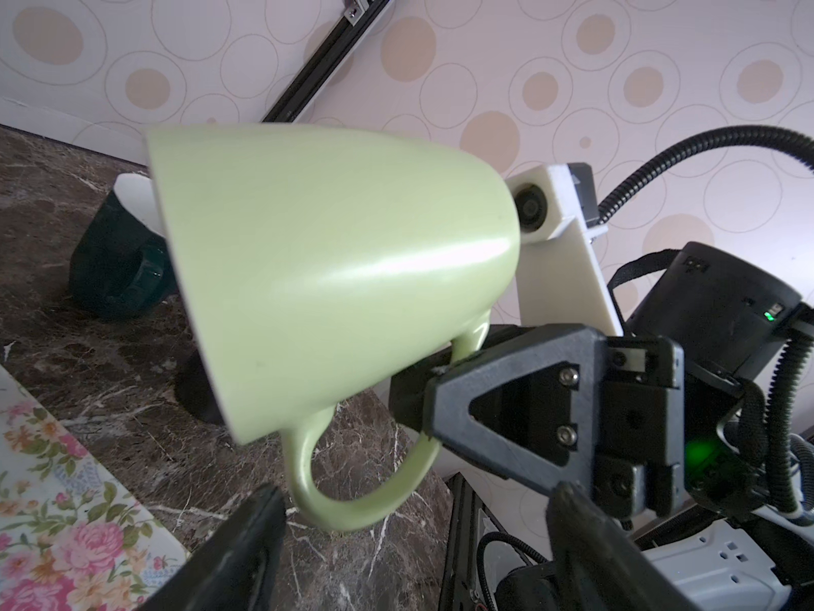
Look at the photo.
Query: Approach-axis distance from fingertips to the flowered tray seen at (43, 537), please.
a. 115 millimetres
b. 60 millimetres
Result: b
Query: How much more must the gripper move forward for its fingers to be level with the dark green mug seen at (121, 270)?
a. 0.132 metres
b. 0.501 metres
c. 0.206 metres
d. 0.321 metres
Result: c
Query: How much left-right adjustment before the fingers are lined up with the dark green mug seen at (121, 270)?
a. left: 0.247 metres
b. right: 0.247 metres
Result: a
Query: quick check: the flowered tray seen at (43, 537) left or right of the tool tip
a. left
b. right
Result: a
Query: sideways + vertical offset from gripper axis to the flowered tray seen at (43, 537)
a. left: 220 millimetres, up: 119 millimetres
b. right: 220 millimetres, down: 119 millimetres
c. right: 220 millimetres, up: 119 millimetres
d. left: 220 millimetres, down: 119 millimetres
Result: d
